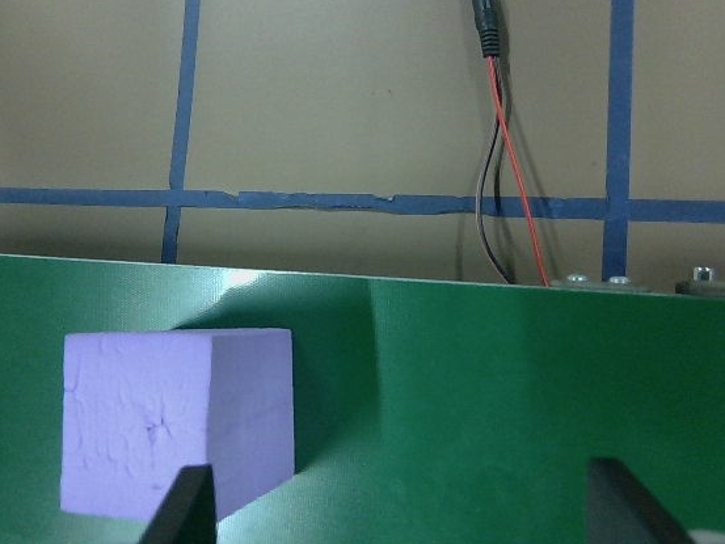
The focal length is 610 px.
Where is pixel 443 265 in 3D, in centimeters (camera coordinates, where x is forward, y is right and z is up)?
(30.2, 4.0, 0.3)

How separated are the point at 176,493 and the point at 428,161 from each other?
0.218 m

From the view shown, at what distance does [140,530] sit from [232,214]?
0.164 metres

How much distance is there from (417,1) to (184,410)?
0.777 feet

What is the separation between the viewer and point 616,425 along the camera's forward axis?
0.684 feet

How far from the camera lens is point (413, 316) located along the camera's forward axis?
0.231 metres

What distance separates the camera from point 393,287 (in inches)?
9.21

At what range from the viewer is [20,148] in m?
0.389

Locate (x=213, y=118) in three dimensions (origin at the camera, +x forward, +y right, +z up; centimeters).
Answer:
(34.7, -8.6, 8.9)

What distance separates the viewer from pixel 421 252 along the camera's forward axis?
30.5cm

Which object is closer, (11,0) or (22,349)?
(22,349)

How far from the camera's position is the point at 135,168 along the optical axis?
0.361 meters

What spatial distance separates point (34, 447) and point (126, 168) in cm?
16.6

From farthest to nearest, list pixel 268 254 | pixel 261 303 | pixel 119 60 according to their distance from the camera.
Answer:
1. pixel 119 60
2. pixel 268 254
3. pixel 261 303

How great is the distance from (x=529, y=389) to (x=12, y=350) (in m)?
0.239

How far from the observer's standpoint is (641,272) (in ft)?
0.902

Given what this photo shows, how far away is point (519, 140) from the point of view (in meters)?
0.294

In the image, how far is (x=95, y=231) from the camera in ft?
1.204

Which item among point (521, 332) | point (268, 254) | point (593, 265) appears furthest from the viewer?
point (268, 254)

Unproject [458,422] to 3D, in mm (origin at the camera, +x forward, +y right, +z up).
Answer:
(224, 35, -55)

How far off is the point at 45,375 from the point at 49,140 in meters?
0.173

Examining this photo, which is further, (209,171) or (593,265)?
(209,171)

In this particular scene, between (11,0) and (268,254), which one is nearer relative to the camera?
(268,254)
